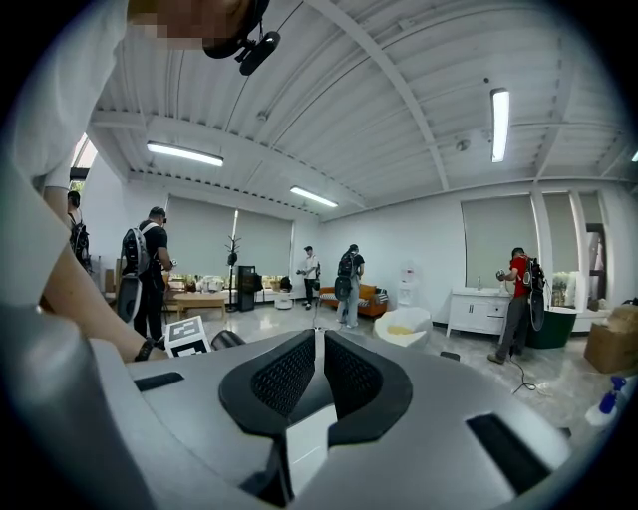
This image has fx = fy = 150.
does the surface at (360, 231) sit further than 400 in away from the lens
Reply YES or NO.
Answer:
NO
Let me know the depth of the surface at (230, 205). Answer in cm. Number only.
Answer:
319.9
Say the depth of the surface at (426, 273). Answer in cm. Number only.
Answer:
257.0
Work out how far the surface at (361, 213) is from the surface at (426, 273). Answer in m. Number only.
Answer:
2.174
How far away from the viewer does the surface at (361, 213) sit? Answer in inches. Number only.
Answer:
151.4
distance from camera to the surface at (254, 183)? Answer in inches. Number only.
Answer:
115.0
